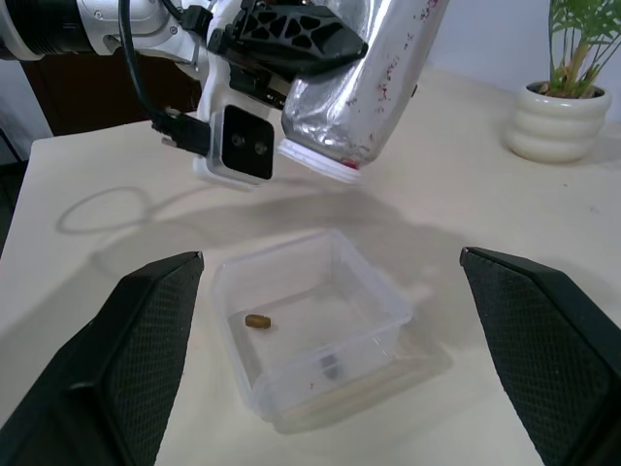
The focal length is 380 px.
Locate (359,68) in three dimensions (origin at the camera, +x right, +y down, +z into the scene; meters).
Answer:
(0.024, -0.069, 0.163)

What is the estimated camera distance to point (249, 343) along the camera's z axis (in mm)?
280

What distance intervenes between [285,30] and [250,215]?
0.262 metres

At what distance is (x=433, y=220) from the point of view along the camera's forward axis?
1.296ft

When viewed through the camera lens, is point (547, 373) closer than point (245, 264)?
Yes

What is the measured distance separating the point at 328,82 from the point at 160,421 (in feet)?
0.485

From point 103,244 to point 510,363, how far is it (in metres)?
0.400

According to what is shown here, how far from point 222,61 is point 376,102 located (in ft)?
0.363

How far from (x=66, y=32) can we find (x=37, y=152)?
16.65 inches

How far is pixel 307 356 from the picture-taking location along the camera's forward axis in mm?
217

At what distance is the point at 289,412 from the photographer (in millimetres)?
238

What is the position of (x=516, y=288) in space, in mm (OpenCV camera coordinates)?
(44, 12, 78)

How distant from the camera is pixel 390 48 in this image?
0.163m

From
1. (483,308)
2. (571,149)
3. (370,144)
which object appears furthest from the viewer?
(571,149)

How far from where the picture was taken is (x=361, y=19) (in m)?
0.162

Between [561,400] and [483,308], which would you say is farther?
[483,308]

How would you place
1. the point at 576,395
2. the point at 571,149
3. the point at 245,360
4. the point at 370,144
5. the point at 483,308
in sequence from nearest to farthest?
the point at 576,395
the point at 483,308
the point at 370,144
the point at 245,360
the point at 571,149

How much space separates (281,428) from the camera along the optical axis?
230mm

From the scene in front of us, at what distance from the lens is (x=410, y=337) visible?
278 millimetres

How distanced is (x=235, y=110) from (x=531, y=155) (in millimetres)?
431

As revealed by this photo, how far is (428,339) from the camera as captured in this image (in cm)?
27.6

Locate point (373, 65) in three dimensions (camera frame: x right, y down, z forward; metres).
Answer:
(0.029, -0.070, 0.163)

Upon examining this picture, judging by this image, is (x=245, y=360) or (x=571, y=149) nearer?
(x=245, y=360)
